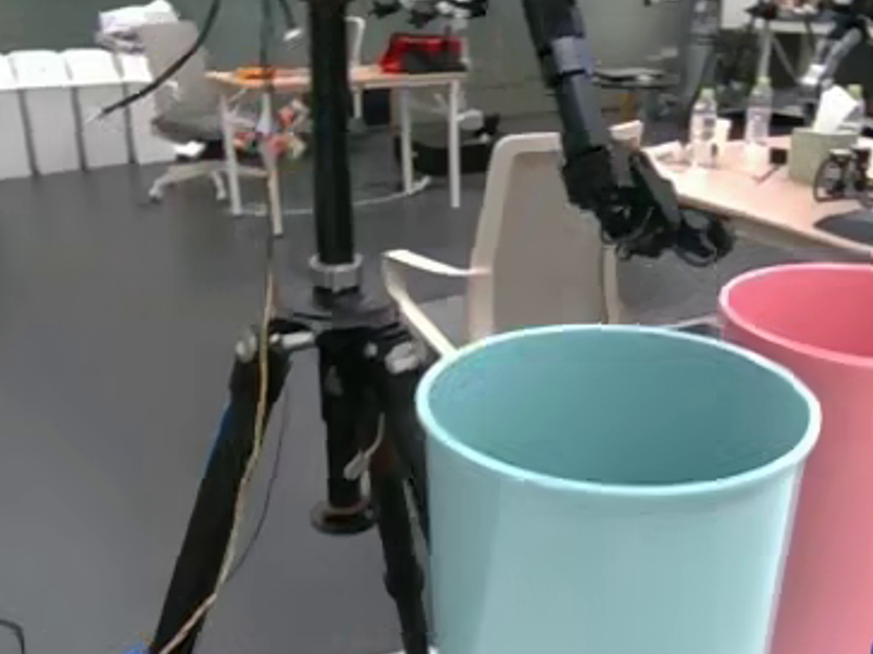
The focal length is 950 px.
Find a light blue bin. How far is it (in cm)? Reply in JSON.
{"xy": [607, 559], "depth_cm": 33.0}
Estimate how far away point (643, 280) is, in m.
4.329
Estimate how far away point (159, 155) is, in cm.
620.8
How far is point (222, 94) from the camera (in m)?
4.826
